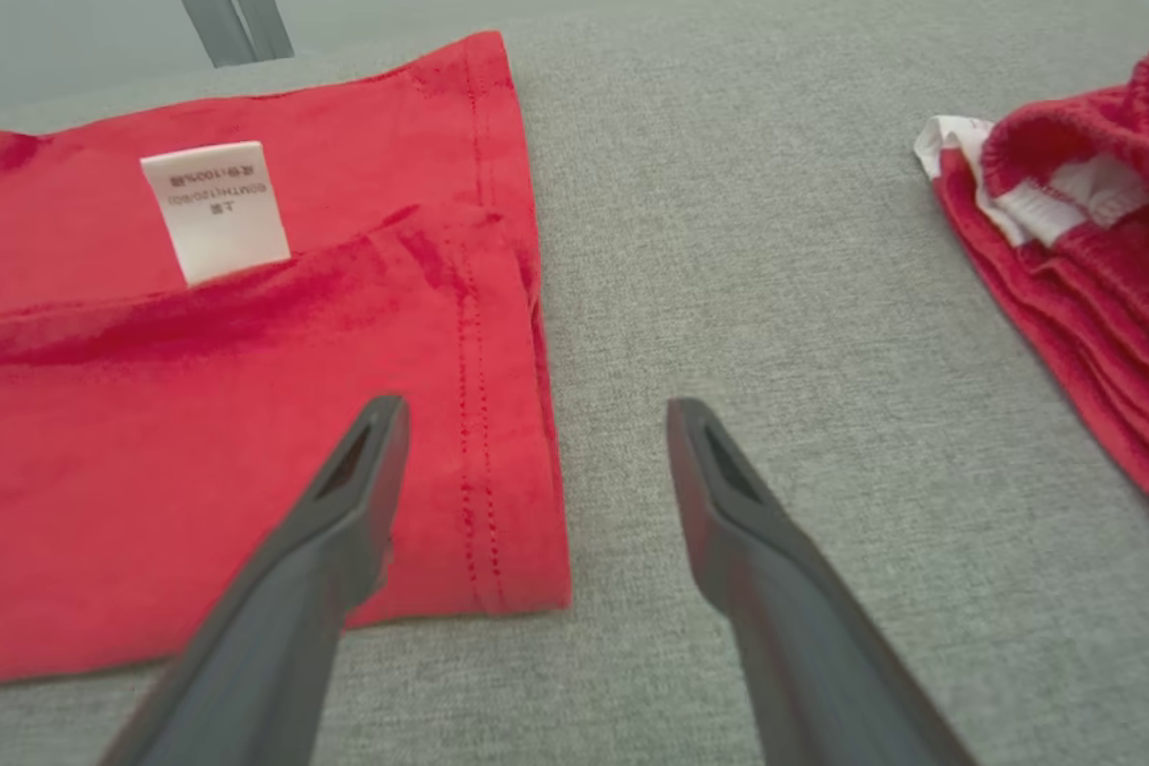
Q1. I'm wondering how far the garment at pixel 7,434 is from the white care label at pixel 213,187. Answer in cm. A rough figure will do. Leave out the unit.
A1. 9

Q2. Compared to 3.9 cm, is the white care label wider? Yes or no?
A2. no

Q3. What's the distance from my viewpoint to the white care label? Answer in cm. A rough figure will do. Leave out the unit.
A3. 15

